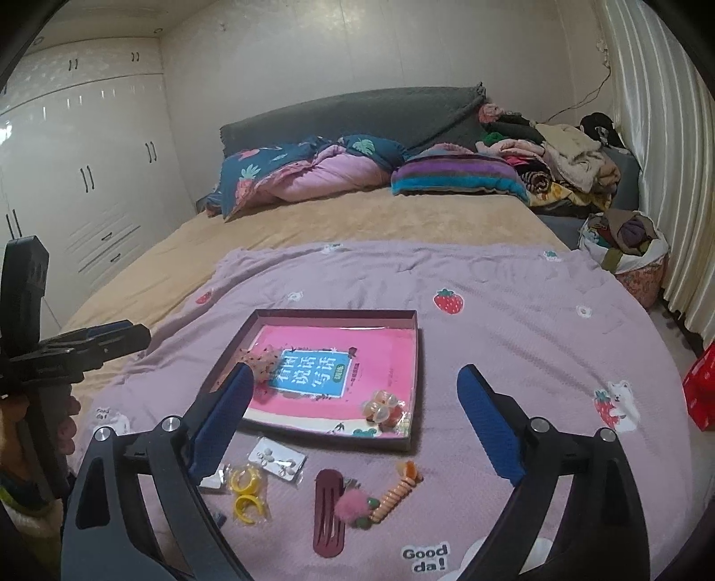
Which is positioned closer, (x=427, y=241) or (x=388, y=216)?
(x=427, y=241)

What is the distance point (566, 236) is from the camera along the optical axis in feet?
3.988

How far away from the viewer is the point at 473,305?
46.7 centimetres

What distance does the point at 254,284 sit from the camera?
63.6cm

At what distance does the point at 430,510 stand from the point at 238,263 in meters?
0.730

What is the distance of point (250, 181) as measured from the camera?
3.956 ft

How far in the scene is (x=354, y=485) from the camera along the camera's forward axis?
0.799ft

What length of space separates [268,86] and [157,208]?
1523mm

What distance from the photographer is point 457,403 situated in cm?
31.5

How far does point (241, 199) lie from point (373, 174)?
675mm

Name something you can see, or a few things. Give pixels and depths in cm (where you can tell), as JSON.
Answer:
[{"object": "tan bed", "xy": [313, 224], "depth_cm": 98.8}, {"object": "peach flower clip", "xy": [383, 409], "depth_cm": 30.2}, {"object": "earring card", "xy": [278, 458], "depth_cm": 27.6}, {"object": "pink pompom", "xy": [354, 507], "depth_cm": 21.1}, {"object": "pink mesh butterfly bow", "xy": [262, 360]}, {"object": "shallow box", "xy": [414, 358], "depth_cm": 37.6}]

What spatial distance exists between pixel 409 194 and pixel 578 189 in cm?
106.9

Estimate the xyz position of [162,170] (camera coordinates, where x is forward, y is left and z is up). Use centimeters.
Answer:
(202.7, 191.6, 122.0)

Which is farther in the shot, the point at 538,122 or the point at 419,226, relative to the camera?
the point at 538,122

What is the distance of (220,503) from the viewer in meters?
0.230

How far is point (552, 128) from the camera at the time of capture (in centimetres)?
123.1

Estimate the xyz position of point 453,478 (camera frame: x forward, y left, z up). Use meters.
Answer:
(0.234, -0.107, -0.200)

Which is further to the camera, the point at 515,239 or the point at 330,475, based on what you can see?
the point at 515,239
